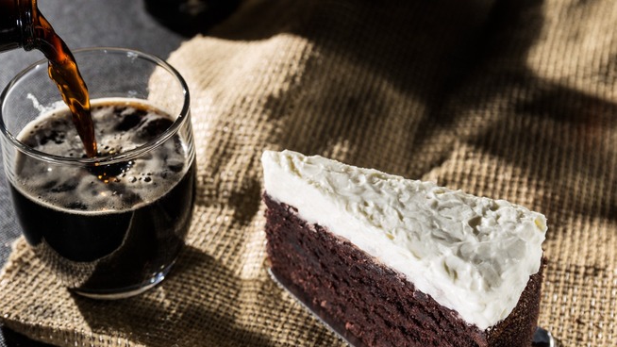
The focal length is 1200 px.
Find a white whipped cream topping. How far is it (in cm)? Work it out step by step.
Location: (418, 230)
Edge pixels: (262, 162), (528, 278)
Size in the image = sqrt((528 - 262)^2 + (278 - 162)^2) = 290 px
Actual size ≈ 11.2 cm
Distance = focal length * actual size / size in the image = 1200 * 11.2 / 290 = 46.3 cm
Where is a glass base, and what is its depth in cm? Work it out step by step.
Location: (124, 290)
Edge pixels: (72, 291), (166, 276)
Size in the image = sqrt((166 - 72)^2 + (291 - 276)^2) = 95 px
Actual size ≈ 4.2 cm
Distance = focal length * actual size / size in the image = 1200 * 4.2 / 95 = 53.1 cm
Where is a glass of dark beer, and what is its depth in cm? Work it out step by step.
Location: (109, 188)
Edge pixels: (92, 48), (113, 297)
Size in the image = sqrt((113 - 92)^2 + (297 - 48)^2) = 250 px
Actual size ≈ 10.5 cm
Distance = focal length * actual size / size in the image = 1200 * 10.5 / 250 = 50.4 cm
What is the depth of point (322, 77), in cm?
62.8
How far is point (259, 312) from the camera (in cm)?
52.7
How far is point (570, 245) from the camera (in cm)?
54.7
